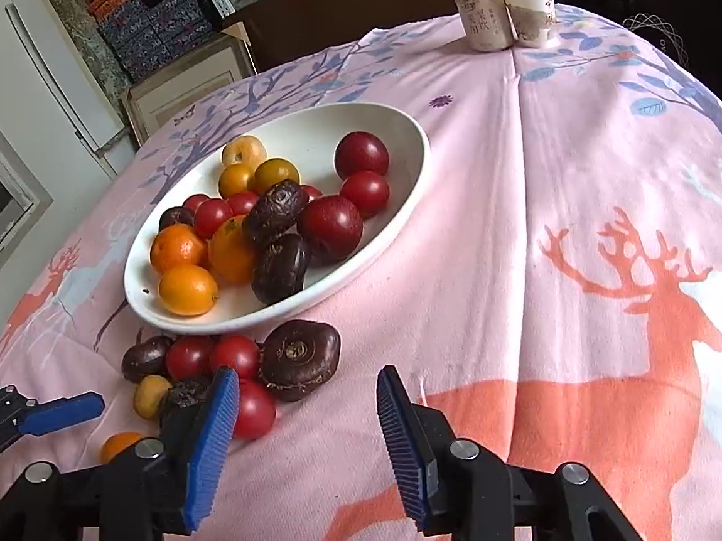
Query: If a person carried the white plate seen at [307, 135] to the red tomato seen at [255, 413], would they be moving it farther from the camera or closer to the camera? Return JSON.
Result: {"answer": "closer"}
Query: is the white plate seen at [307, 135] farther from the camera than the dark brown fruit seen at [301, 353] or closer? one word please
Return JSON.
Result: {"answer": "farther"}
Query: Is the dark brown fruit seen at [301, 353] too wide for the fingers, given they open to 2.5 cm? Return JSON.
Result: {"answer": true}
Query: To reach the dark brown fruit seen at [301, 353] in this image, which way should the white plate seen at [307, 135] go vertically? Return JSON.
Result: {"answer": "down"}
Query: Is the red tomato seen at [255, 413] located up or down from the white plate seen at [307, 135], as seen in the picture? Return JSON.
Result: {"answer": "down"}
